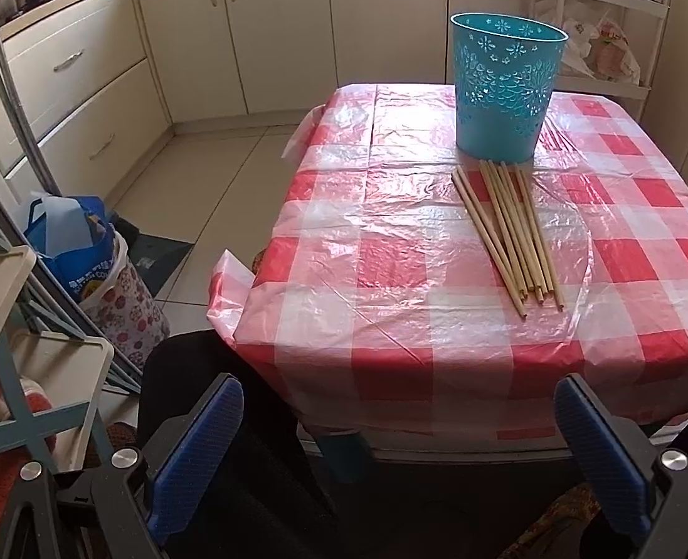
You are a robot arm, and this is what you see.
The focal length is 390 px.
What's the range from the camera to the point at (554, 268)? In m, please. The estimated depth of the point at (554, 268) from the camera is 0.30 metres.
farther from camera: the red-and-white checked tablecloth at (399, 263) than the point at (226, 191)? No.
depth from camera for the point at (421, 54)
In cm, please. From the viewpoint of this photo, the point at (421, 54) is 110 centimetres away.
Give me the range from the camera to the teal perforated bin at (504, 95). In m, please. Seen from the camera, the teal perforated bin at (504, 95) lies at a depth of 0.34 metres.
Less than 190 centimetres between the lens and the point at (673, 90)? Yes.
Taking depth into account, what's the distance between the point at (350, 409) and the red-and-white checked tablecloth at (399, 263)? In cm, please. Measured in 3D, the distance from the point at (350, 409) to the red-and-white checked tablecloth at (399, 263) is 13 centimetres.
